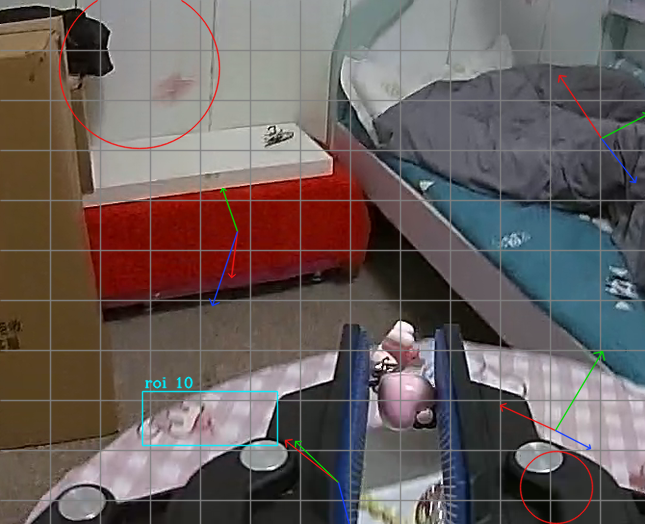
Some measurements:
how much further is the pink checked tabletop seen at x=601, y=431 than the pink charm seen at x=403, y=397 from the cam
approx. 0.27m

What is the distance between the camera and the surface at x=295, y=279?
approx. 1.76m

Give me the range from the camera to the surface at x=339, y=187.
approx. 1.56m

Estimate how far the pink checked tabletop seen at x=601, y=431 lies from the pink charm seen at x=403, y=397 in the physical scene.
approx. 0.34m

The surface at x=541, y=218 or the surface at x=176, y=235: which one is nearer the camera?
the surface at x=541, y=218

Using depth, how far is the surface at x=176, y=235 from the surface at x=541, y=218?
approx. 0.87m

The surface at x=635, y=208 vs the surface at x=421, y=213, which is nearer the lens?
the surface at x=635, y=208

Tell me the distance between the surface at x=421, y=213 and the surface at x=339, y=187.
approx. 0.27m

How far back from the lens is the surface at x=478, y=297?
approx. 1.22m

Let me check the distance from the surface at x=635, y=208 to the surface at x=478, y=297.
approx. 0.39m

